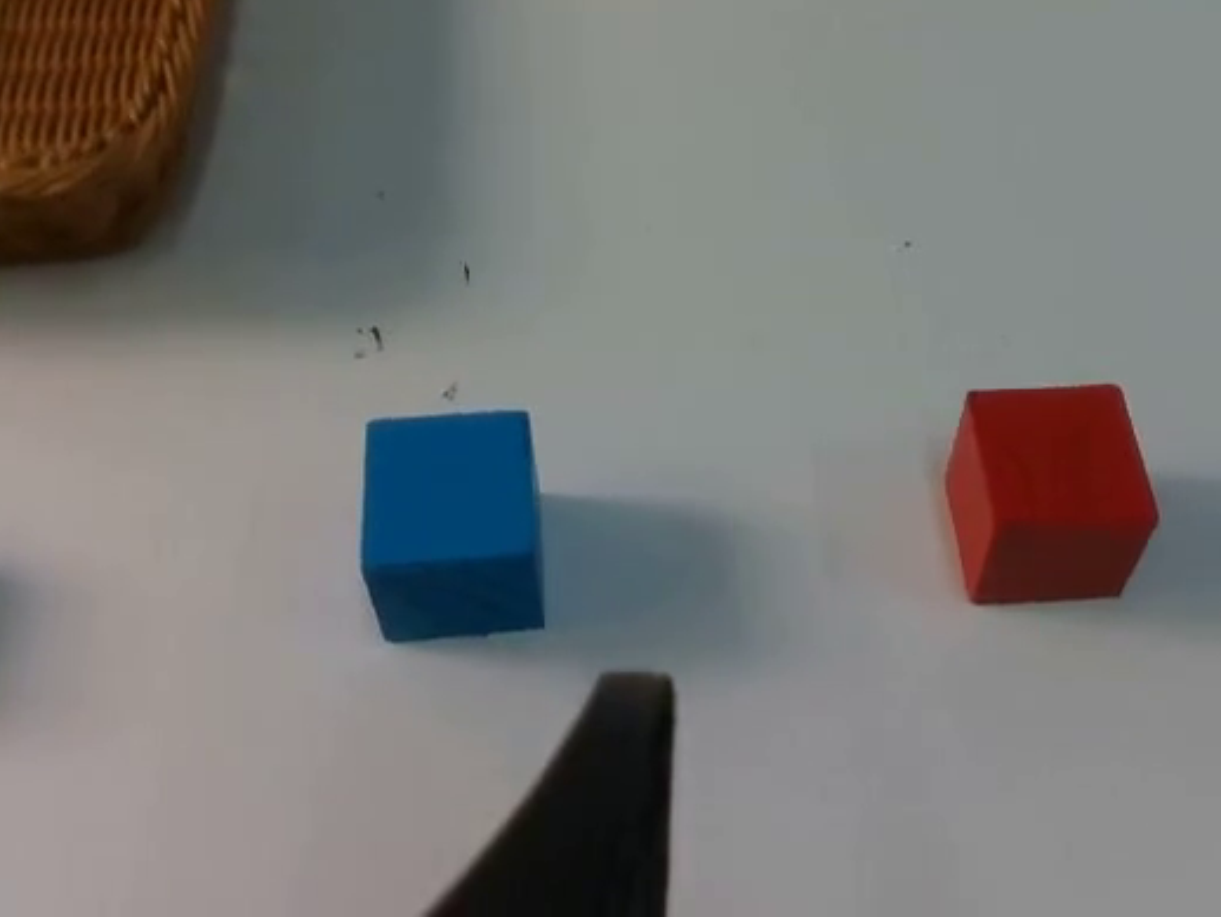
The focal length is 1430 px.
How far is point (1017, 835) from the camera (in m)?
0.42
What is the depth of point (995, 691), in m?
0.44
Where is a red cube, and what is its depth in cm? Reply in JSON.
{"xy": [1050, 491], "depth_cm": 42.5}
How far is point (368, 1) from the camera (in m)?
0.63
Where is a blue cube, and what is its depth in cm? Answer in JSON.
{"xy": [453, 486], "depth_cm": 42.3}
